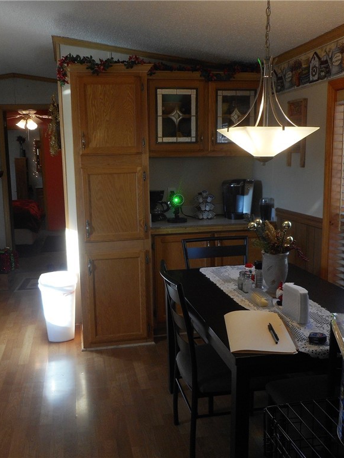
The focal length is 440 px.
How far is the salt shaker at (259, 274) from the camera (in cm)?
222.1
